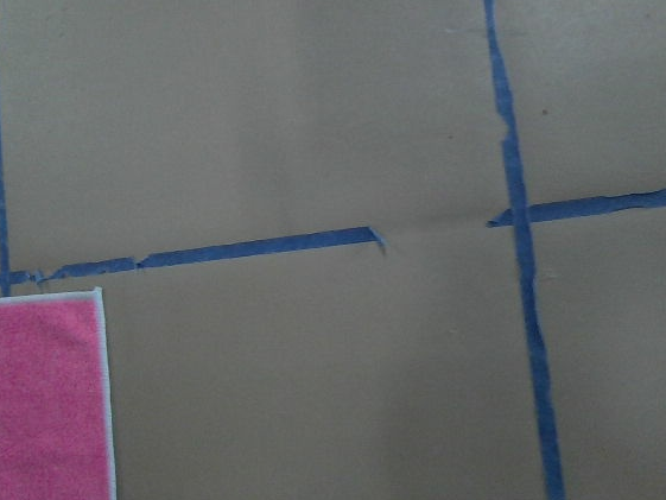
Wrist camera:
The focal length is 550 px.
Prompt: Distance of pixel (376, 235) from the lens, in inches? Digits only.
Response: 13.7

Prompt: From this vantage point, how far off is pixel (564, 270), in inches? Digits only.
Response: 12.3

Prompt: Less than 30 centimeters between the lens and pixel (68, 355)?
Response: No.

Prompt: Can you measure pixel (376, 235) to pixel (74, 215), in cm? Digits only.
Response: 24.3

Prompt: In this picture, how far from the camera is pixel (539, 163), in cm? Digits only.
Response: 31.8

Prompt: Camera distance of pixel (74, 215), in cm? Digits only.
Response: 42.7

